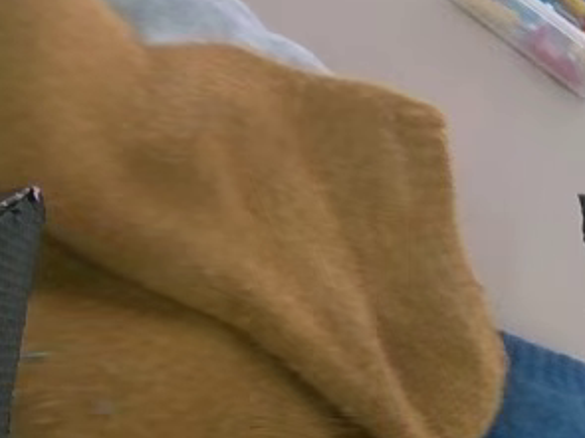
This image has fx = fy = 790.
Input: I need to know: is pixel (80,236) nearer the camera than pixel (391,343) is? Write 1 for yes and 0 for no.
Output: 1
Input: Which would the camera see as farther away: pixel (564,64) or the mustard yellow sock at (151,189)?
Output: pixel (564,64)
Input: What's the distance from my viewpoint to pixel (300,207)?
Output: roughly 18.3cm
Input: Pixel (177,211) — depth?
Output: roughly 16.1cm
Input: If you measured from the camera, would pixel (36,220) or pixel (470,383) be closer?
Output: pixel (36,220)
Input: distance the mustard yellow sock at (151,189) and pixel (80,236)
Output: roughly 1.9cm
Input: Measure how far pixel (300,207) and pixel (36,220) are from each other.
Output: roughly 8.8cm
